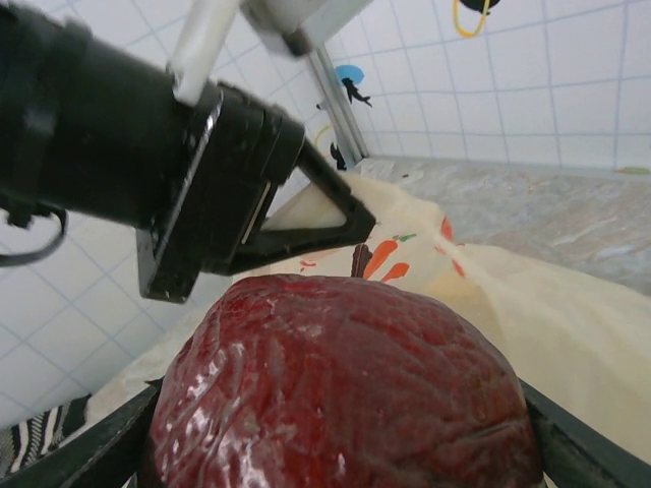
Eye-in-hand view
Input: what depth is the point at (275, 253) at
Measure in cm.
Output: Around 16.5 centimeters.
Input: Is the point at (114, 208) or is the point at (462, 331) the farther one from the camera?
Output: The point at (114, 208).
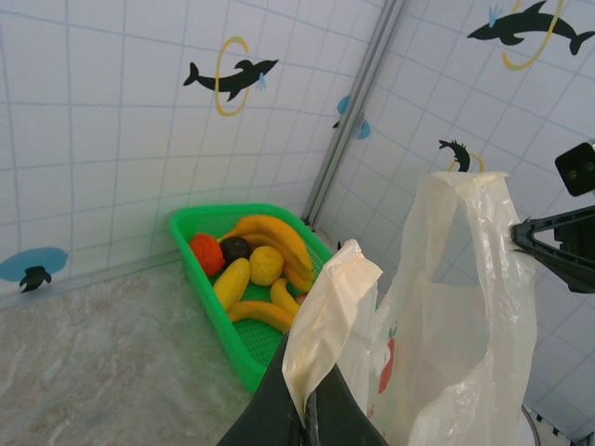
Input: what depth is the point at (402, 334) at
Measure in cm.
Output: Around 30.6 centimeters.
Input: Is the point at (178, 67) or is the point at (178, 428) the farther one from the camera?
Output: The point at (178, 67).
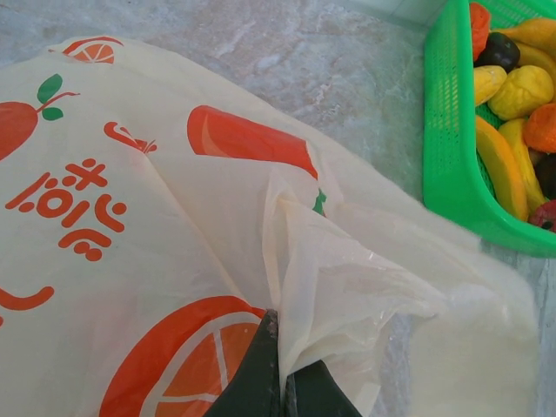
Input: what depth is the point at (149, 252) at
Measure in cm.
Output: Around 21.4 centimeters.
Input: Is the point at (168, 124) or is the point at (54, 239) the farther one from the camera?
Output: The point at (168, 124).
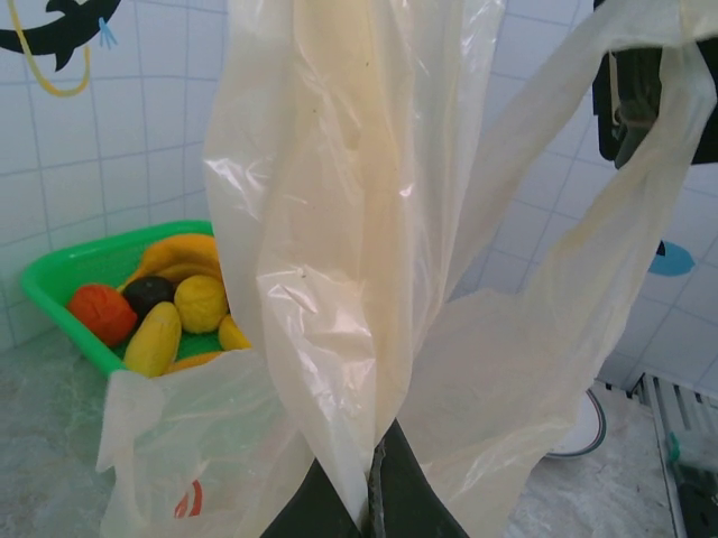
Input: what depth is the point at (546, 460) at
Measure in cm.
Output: Around 50.2 centimeters.
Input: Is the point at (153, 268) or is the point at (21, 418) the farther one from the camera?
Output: The point at (153, 268).
